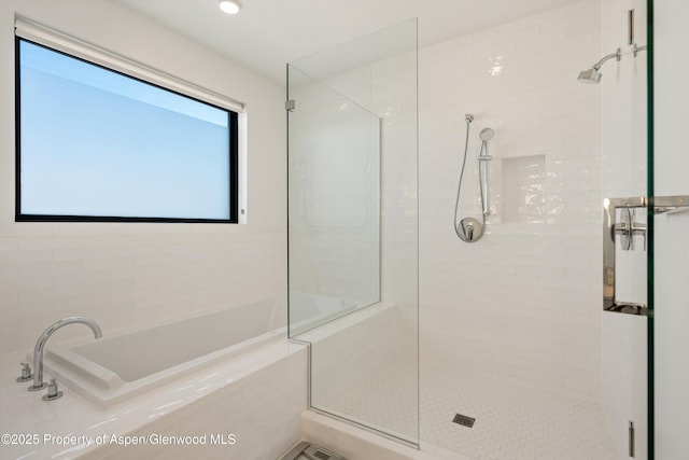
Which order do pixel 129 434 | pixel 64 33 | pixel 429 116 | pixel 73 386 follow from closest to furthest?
pixel 129 434, pixel 73 386, pixel 64 33, pixel 429 116

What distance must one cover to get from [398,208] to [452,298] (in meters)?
1.19

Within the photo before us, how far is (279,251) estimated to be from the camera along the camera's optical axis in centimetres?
343

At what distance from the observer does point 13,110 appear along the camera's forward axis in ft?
5.78

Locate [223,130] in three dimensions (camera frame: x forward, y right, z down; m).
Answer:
(3.08, -1.13, -0.92)

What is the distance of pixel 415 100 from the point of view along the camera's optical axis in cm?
188

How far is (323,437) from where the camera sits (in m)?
1.74

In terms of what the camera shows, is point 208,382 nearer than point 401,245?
Yes

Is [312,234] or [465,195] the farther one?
[465,195]

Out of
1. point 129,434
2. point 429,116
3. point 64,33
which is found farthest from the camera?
point 429,116

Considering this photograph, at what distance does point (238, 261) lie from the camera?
300cm

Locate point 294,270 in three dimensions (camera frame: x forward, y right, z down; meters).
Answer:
(2.20, -0.33, 0.27)

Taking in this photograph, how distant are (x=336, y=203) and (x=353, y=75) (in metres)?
0.78

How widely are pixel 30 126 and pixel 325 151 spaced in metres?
1.72

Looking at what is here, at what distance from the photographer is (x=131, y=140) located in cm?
242

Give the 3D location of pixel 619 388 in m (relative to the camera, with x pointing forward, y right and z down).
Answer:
(1.62, 1.35, 0.78)

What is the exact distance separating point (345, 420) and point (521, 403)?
119 cm

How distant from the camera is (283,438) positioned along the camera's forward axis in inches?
66.6

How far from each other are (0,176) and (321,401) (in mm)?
2082

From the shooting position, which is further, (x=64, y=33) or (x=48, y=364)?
(x=64, y=33)

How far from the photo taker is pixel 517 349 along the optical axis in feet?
7.95

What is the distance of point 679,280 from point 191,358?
8.81ft

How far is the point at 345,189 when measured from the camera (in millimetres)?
2078
